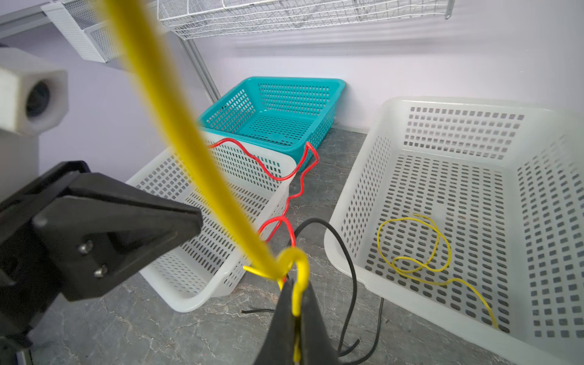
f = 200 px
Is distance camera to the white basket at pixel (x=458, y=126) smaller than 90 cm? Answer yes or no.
Yes.
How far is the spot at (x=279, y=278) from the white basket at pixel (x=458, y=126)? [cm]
About 44.1 cm.
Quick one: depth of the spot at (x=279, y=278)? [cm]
About 8.3 cm.
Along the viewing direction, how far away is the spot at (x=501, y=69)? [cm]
About 34.2 cm.
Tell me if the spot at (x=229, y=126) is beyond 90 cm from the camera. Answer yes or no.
No.
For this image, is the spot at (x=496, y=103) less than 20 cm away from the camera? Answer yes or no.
No.
